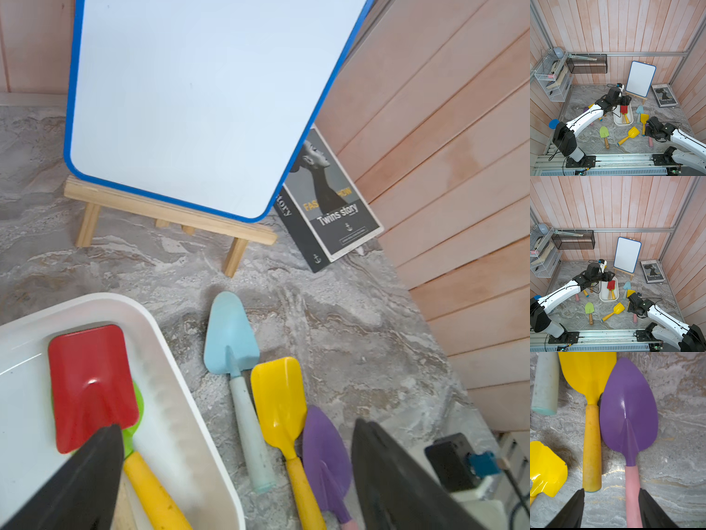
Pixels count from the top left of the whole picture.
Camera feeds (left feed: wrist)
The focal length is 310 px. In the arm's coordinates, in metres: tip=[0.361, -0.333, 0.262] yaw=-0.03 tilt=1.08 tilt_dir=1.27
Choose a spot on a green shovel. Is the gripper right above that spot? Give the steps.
Green shovel: pixel (154, 494)
Going straight down, the gripper lands at: (116, 451)
Offset right in the picture ~ 0.033 m
Offset up in the picture ~ -0.029 m
Picture right, in the arm's axes = (cos(yaw), sin(yaw)) = (cos(-0.03), sin(-0.03)) = (1.000, -0.030)
Picture up, in the arm's axes = (-sin(yaw), cos(yaw)) = (0.030, 1.000)
Move = offset right * picture right + offset up * picture up = 0.033 * (1.000, -0.030) + (-0.029) * (0.030, 1.000) = (0.032, -0.030) m
Goal = tip + move = (0.361, -0.333) + (0.032, -0.030) = (0.393, -0.363) m
Length of the move = sqrt(0.032**2 + (-0.030)**2) = 0.044 m
Lined up (within 0.02 m)? 0.044 >= 0.02, so no
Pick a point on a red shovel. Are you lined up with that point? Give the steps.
Red shovel: pixel (89, 383)
Going straight down, the gripper lands at: (116, 451)
Offset right in the picture ~ -0.035 m
Offset up in the picture ~ 0.049 m
Picture right, in the arm's axes = (cos(yaw), sin(yaw)) = (cos(-0.03), sin(-0.03)) = (1.000, -0.030)
Picture up, in the arm's axes = (-sin(yaw), cos(yaw)) = (0.030, 1.000)
Move = offset right * picture right + offset up * picture up = -0.035 * (1.000, -0.030) + 0.049 * (0.030, 1.000) = (-0.034, 0.050) m
Goal = tip + move = (0.361, -0.333) + (-0.034, 0.050) = (0.327, -0.283) m
Length of the move = sqrt((-0.034)**2 + 0.050**2) = 0.060 m
Lined up (within 0.02 m)? 0.060 >= 0.02, so no
